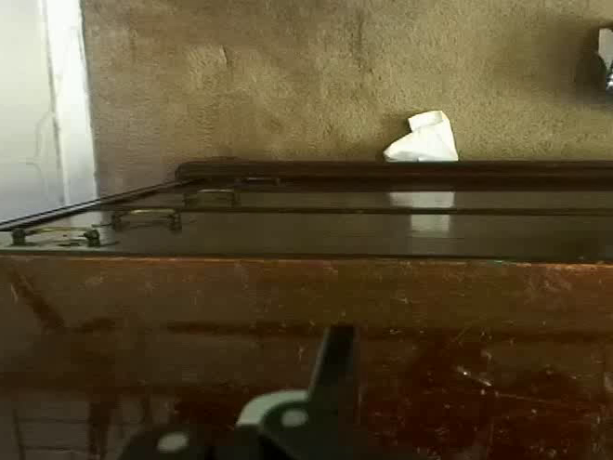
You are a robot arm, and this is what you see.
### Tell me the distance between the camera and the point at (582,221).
26.6 inches, roughly.

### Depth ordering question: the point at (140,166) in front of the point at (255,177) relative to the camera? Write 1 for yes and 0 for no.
0

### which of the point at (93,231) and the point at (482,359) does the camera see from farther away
That's the point at (93,231).

